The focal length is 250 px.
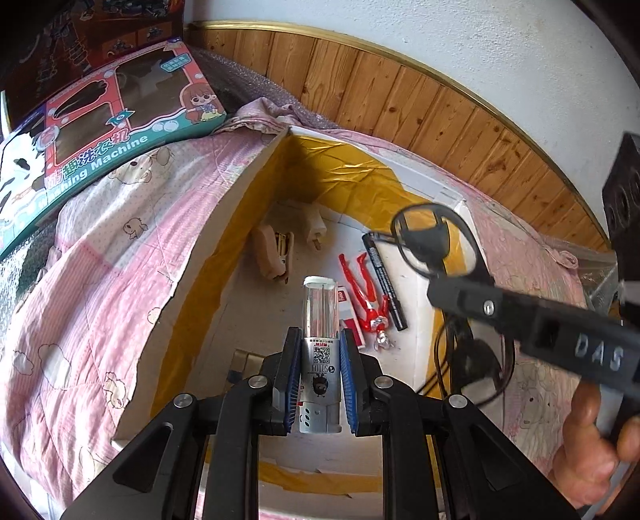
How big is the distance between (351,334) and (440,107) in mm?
540

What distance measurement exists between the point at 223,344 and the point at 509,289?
0.494 meters

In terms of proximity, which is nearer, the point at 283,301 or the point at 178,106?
the point at 283,301

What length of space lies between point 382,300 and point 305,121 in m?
0.435

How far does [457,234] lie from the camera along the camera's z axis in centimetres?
24.5

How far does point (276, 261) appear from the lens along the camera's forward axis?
24.9 centimetres

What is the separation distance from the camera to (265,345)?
227mm

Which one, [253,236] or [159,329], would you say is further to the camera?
[253,236]

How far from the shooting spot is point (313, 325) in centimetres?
12.0

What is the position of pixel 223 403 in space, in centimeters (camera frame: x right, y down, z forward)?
(-3.1, 4.3, 6.7)

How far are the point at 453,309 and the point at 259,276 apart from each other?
0.200m

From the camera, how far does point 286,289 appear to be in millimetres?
264

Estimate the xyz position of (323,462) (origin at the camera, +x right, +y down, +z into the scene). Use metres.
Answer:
(0.003, 0.176, 0.177)

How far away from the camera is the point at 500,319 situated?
0.276 feet

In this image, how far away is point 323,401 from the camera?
0.103 m

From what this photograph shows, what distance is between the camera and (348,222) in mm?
332

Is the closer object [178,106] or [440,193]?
[440,193]

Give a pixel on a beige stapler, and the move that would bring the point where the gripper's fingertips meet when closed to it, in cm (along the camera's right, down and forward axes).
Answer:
(273, 253), offset (-4.7, -5.3, 11.9)

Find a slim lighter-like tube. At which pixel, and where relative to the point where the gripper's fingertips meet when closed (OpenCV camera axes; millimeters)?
(320, 320), offset (1, -10, -8)

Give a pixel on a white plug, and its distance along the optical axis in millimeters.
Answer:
[313, 228], 285 millimeters
